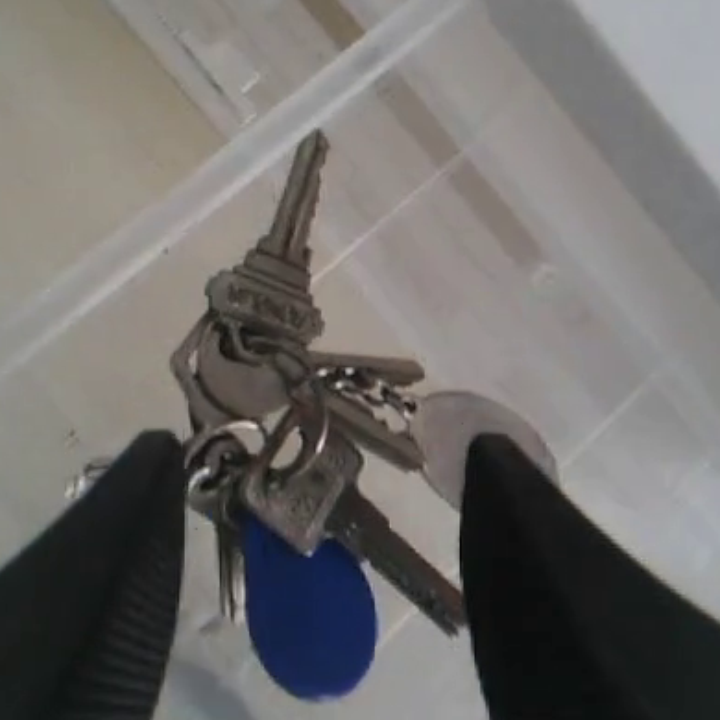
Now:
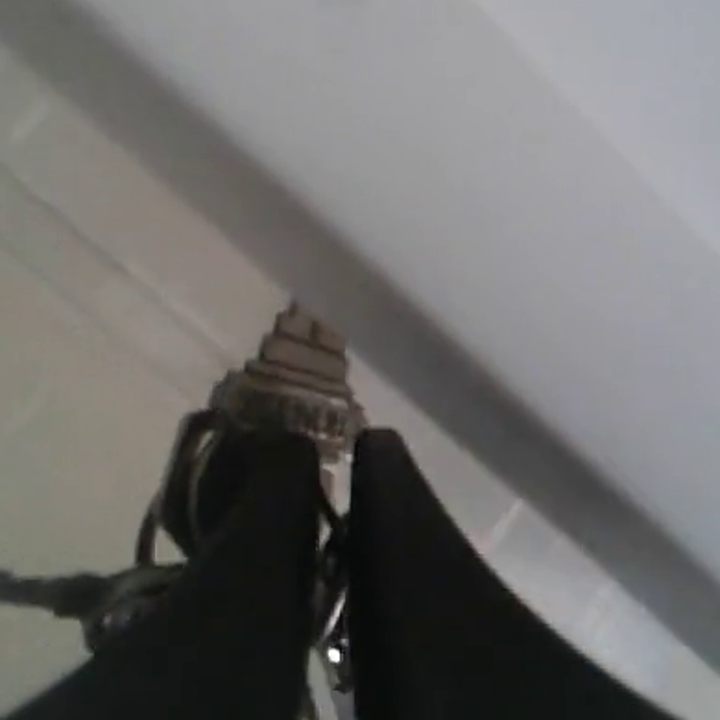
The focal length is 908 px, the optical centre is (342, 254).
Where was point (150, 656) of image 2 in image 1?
on the gripper
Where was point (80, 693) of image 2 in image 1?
on the gripper
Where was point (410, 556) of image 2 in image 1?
on the gripper
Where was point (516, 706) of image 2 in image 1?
on the gripper
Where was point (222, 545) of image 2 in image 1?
on the gripper
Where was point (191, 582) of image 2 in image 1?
on the gripper
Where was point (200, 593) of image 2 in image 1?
on the gripper
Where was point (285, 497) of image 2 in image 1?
on the gripper
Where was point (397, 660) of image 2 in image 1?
on the gripper
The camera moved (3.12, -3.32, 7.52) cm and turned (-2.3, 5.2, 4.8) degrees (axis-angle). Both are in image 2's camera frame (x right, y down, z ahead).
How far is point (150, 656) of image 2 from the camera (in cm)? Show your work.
Match in image 1: it moves with the camera, so can't triangulate
Depth ≈ 6.8 cm
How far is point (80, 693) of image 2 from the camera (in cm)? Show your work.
Match in image 1: it moves with the camera, so can't triangulate
Depth ≈ 6.2 cm
